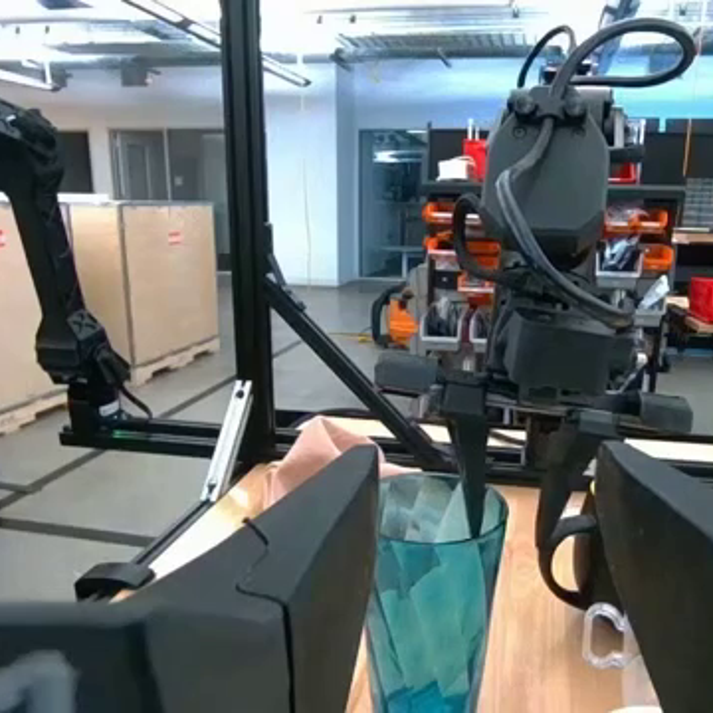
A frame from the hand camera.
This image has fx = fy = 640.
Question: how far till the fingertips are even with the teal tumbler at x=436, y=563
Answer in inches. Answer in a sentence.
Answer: The gripper's remaining advance to be level with the teal tumbler at x=436, y=563 is 6.9 inches.

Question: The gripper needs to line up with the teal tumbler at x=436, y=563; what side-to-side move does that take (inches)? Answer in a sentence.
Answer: The horizontal offset in the image from the tool tip to the teal tumbler at x=436, y=563 is 0.2 inches left.

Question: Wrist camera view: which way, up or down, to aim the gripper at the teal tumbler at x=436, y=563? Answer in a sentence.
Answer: For the fingers to point right at the teal tumbler at x=436, y=563, the wrist-cam view says move down.

